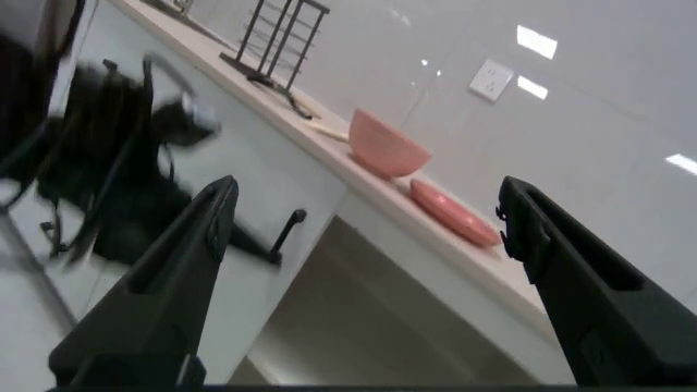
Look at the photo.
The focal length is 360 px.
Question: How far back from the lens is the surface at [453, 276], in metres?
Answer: 0.432

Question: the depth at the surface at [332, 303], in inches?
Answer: 33.6

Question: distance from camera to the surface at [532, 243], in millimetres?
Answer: 102

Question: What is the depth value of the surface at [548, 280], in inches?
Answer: 3.7

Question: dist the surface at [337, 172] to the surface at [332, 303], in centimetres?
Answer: 46.0

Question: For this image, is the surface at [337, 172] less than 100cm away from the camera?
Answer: Yes.

